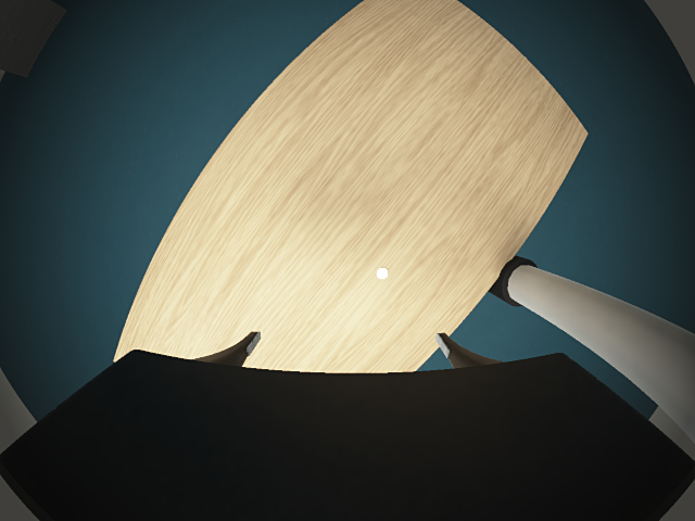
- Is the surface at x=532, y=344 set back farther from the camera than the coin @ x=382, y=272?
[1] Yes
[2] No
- 1
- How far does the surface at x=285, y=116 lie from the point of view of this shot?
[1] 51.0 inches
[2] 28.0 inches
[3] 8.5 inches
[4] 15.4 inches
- 4
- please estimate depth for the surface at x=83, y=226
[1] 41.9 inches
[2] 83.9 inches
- 1
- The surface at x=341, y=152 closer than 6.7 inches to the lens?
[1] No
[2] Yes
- 1
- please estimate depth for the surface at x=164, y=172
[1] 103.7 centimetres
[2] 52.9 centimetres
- 1
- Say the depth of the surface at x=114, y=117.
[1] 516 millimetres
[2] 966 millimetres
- 2
